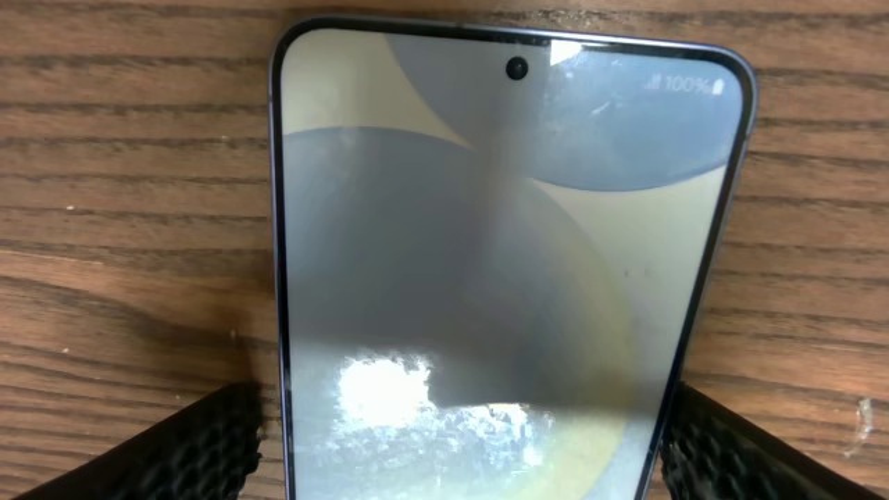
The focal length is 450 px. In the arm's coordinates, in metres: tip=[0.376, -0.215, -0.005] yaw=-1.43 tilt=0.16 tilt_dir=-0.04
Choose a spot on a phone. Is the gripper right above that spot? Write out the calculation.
Phone: pixel (507, 160)
Where the gripper would land: (441, 410)
Error right in the picture ≈ 0.010 m
Error up in the picture ≈ 0.053 m
Picture right, in the arm's axes = (cos(yaw), sin(yaw)) = (cos(-1.43), sin(-1.43)) = (0.140, -0.990)
Picture up, in the arm's axes = (-sin(yaw), cos(yaw)) = (0.990, 0.140)
Move = error right × picture right + error up × picture up = 0.010 × (0.140, -0.990) + 0.053 × (0.990, 0.140) = (0.054, -0.002) m
New position = tip + move = (0.376, -0.215) + (0.054, -0.002) = (0.430, -0.217) m
Distance to move = √(0.054² + (-0.002)²) = 0.054 m
Lined up (within 0.02 m)? 0.054 ≥ 0.02, so no
